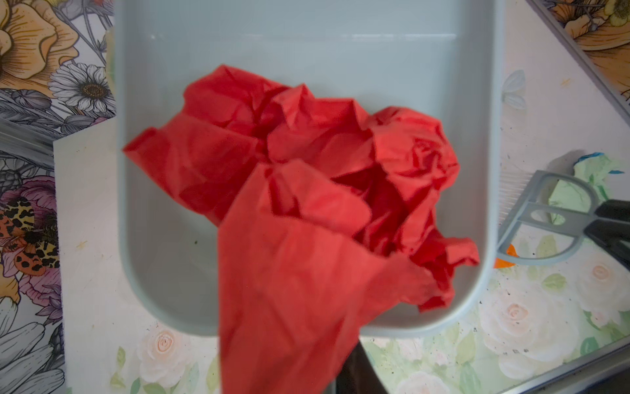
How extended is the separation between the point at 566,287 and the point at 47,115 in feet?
3.351

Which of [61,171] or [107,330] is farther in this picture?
[61,171]

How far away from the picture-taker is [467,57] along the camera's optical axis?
3.66 inches

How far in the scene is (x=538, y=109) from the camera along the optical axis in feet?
1.410

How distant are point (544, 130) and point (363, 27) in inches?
21.24

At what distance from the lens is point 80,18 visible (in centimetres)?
35.2

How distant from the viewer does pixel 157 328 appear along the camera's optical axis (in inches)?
15.51

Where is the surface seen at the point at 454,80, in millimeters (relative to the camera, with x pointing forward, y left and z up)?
(95, -63, 44)

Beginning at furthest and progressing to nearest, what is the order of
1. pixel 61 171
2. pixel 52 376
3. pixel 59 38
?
pixel 61 171 > pixel 52 376 > pixel 59 38

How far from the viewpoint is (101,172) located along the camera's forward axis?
47.9 cm

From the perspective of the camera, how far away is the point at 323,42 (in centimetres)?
9.5

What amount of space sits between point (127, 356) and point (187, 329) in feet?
1.454

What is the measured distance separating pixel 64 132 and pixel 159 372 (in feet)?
1.778

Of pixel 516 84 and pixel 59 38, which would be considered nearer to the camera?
pixel 59 38

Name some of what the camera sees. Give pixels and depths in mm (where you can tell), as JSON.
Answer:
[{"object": "dustpan", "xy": [307, 51], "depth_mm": 96}, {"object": "red scrap", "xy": [307, 190]}]

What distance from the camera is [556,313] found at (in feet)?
1.149

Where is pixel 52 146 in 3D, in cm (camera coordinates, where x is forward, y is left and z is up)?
(51.8, 59.8, 9.4)

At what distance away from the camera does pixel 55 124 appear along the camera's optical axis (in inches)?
19.46
